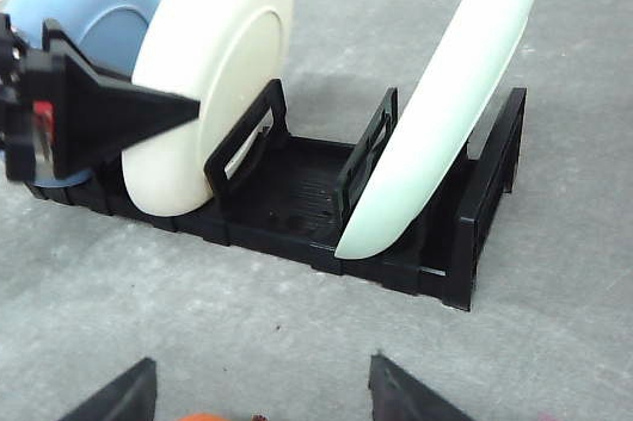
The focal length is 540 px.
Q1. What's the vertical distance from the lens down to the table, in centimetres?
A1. 29.1 cm.

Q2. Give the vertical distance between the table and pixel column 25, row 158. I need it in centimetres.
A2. 13.8 cm.

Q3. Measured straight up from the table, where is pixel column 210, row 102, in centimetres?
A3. 12.1 cm.

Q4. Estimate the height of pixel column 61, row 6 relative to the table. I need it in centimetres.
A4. 16.7 cm.

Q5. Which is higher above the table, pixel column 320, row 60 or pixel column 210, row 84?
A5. Pixel column 210, row 84.

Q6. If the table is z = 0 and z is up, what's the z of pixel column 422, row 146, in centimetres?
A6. 13.8 cm.

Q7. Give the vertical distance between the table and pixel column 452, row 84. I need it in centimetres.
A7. 15.9 cm.

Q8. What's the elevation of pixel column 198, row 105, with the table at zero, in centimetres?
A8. 12.5 cm.

